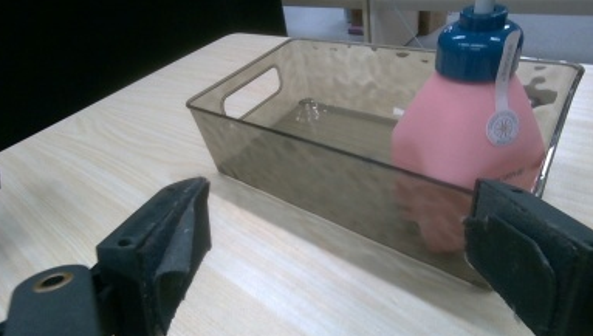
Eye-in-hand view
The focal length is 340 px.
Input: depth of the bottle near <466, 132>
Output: About 16.2 centimetres from the camera.
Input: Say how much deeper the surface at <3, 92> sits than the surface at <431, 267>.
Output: 54.8 centimetres farther.
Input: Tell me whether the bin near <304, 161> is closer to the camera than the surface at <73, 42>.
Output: Yes
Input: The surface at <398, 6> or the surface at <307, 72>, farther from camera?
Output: The more distant is the surface at <398, 6>.
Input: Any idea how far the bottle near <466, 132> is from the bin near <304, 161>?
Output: The distance is about 10.3 centimetres.
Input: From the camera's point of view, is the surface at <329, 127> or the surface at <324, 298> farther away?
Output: My answer is the surface at <329, 127>.
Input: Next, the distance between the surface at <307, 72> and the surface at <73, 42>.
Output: 76.4 centimetres or so.
